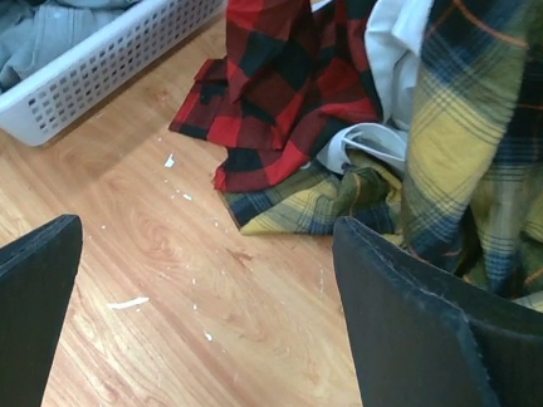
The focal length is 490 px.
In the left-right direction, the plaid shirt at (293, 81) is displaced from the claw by 66 millimeters right.
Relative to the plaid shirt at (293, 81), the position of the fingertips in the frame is lower.
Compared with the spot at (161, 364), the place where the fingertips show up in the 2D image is higher.
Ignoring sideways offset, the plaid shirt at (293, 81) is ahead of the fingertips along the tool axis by 256 millimeters.
